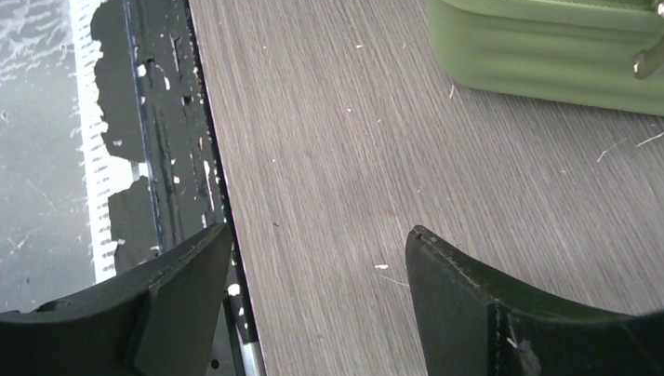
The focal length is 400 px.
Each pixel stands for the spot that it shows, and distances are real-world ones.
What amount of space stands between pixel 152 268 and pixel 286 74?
0.24 m

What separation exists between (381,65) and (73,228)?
29.2cm

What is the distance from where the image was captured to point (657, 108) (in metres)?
0.21

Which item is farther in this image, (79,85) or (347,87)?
(79,85)

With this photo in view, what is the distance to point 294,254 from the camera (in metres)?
0.28

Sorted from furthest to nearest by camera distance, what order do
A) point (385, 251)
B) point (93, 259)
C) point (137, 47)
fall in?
point (137, 47)
point (93, 259)
point (385, 251)

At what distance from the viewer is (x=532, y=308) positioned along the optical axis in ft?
0.24

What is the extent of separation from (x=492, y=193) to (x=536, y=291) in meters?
0.17

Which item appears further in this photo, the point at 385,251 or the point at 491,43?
the point at 385,251

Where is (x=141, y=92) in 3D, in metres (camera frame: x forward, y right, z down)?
(0.348, -0.168, -0.084)

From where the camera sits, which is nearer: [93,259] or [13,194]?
[93,259]

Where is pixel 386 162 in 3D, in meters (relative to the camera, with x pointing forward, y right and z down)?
(0.273, 0.037, -0.017)

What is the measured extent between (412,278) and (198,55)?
28.5cm

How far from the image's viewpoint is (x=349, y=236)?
27.1 centimetres

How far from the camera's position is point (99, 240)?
0.33 metres

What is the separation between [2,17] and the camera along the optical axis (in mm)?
428

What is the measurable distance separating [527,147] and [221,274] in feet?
0.65

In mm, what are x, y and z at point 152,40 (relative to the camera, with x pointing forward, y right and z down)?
(357, -163, -133)

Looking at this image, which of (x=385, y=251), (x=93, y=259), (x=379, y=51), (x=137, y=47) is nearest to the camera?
(x=385, y=251)

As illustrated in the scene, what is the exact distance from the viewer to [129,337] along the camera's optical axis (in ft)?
0.24

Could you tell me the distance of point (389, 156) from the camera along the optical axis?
0.27 m

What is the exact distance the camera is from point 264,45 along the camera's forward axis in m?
0.32

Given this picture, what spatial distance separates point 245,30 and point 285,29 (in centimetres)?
3.7
